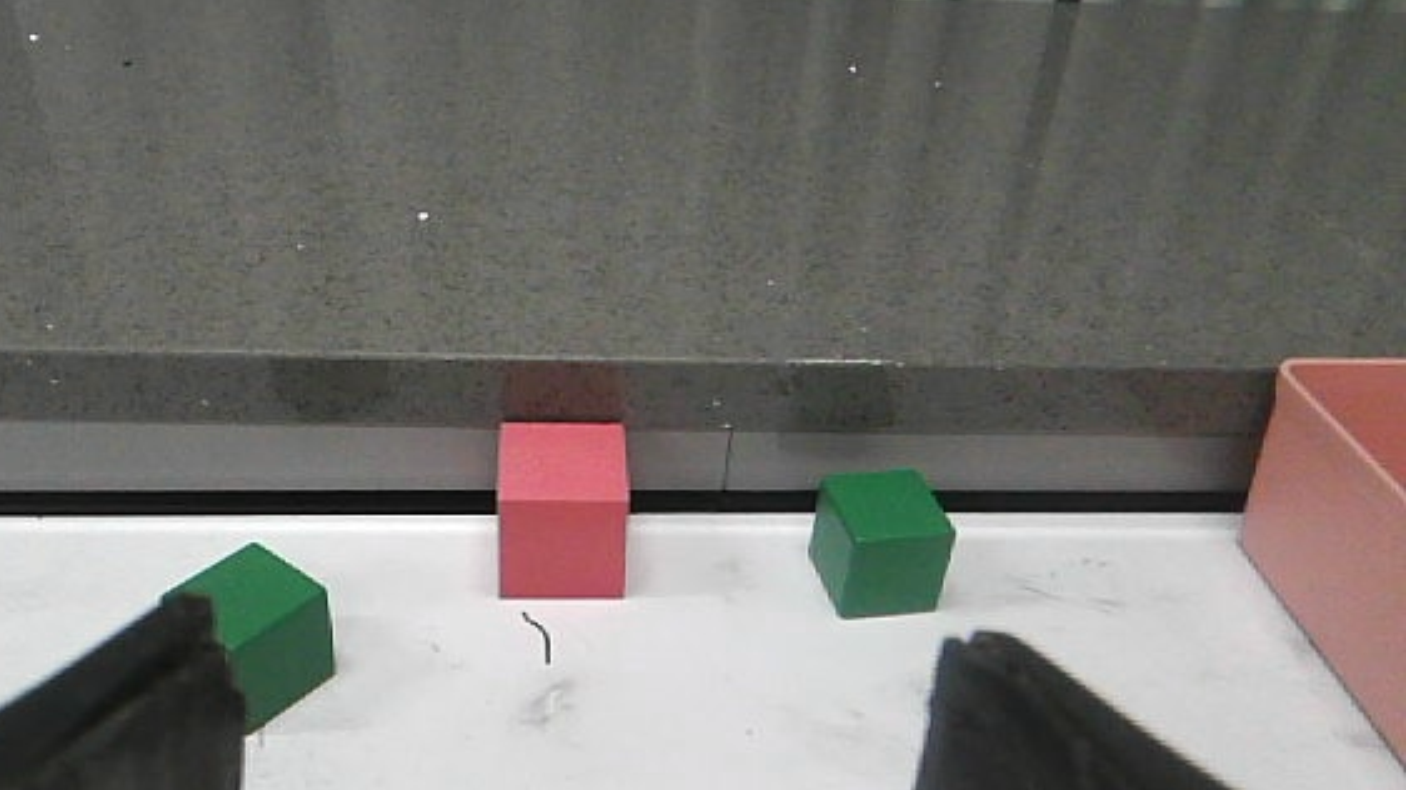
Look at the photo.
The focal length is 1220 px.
Q: Check the length of the pink cube at pixel 564,471.
(1) 0.15m (2) 0.08m
A: 2
Q: Taking depth into account, what's the distance between the green cube at pixel 881,533 and the pink cube at pixel 564,471?
(1) 0.06m (2) 0.15m (3) 0.09m (4) 0.04m
A: 2
Q: width of the pink cube at pixel 564,471?
(1) 0.09m (2) 0.04m (3) 0.06m
A: 3
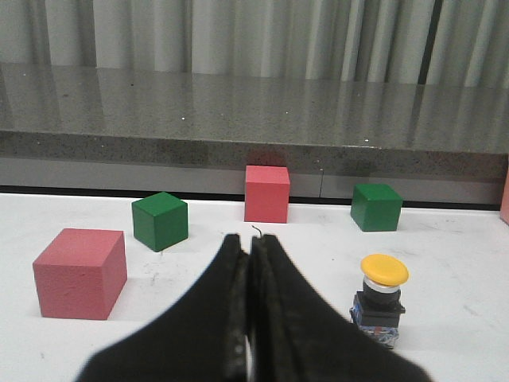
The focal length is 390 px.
Q: Taking depth into account, what's the distance between the grey ledge at pixel 167,127 and the pink cube at pixel 80,272?
(1) 0.77m (2) 0.31m (3) 0.20m (4) 0.49m
A: 2
Q: width of the green cube at pixel 160,215?
(1) 0.06m (2) 0.04m (3) 0.02m
A: 1
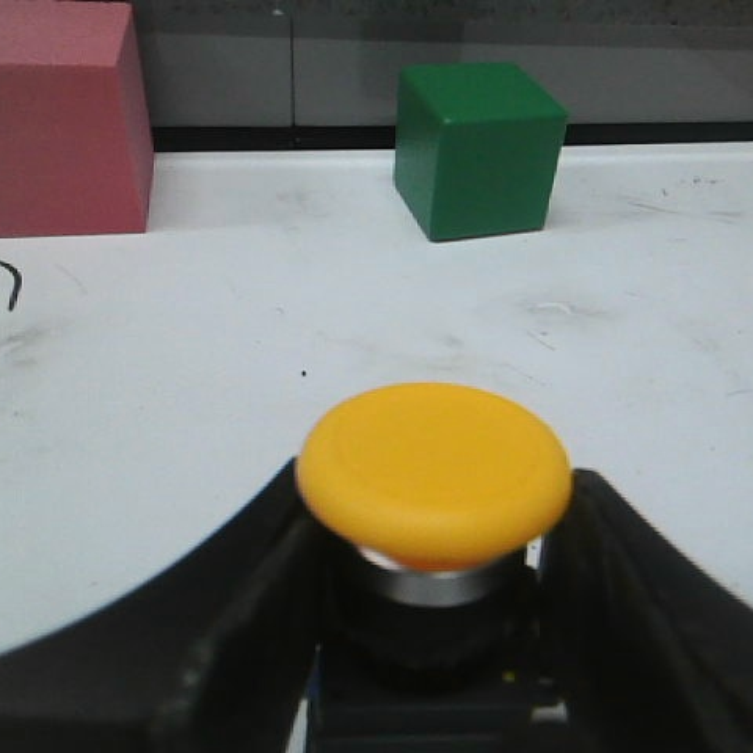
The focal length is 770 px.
Q: Taking depth into account, what's the distance between the green cube at pixel 480,129 and the pink cube at pixel 49,116?
(1) 0.20m (2) 0.14m
A: 2
